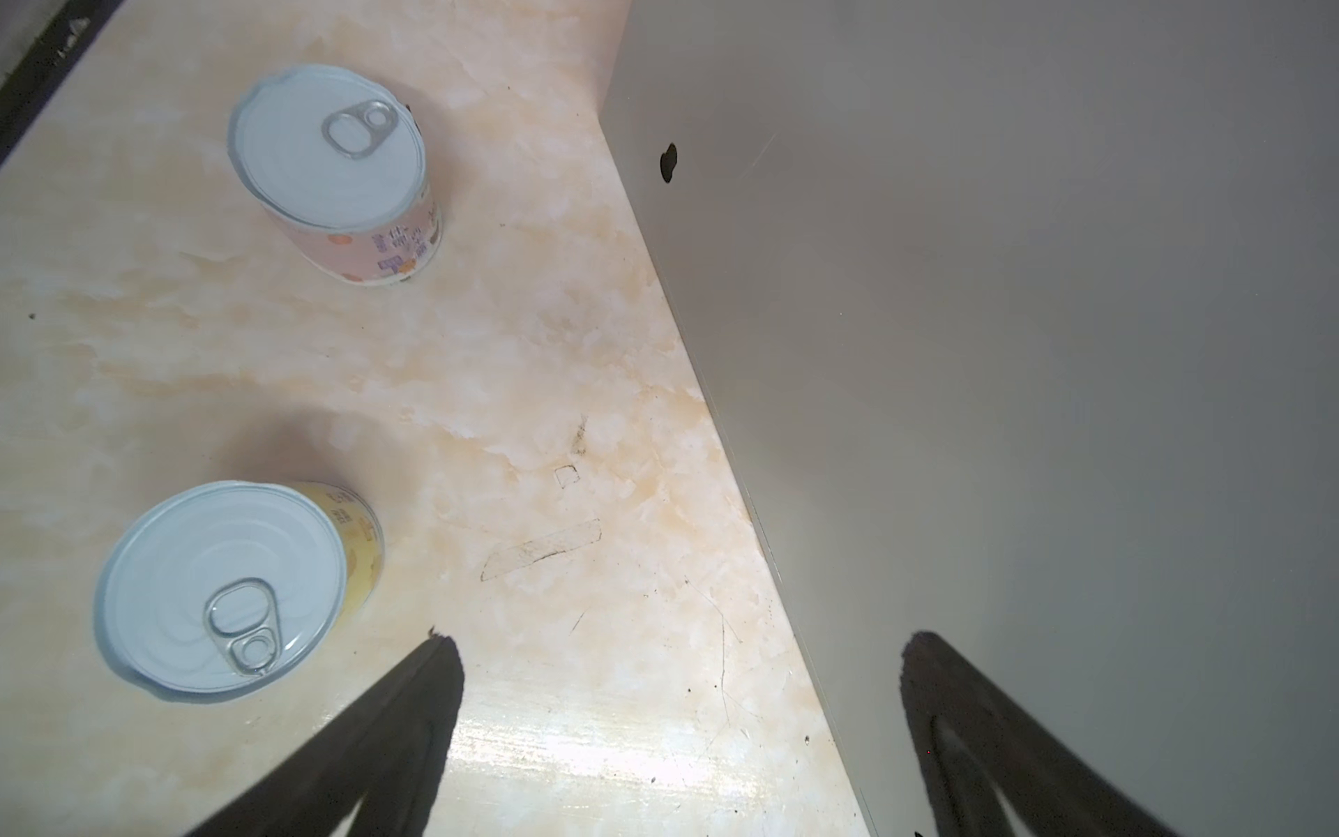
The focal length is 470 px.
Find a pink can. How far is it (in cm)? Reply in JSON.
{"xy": [328, 155], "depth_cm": 20.8}
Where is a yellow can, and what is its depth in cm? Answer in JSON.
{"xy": [365, 533], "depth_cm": 21.9}
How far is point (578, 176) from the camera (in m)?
0.312
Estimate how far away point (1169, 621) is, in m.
0.119
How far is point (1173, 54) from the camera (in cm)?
8.8
